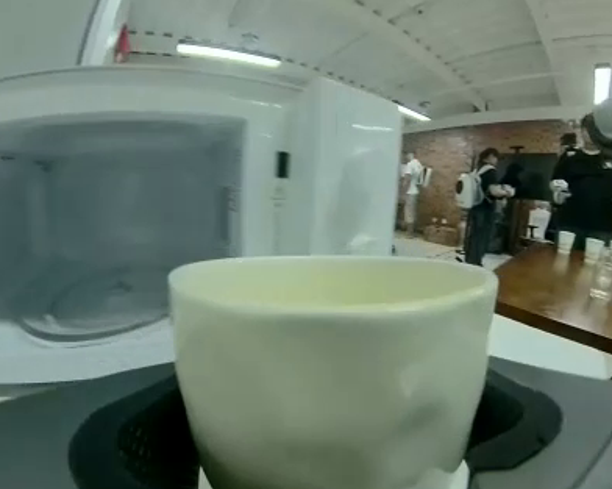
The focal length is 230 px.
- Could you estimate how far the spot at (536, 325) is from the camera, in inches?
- 11.5 inches
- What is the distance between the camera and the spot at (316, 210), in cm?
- 17.6 centimeters
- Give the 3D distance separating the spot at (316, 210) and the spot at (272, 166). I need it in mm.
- 57 millimeters
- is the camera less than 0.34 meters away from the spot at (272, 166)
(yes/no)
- yes
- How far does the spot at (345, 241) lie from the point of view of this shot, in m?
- 0.196 meters
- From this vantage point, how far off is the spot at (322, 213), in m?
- 0.180 meters
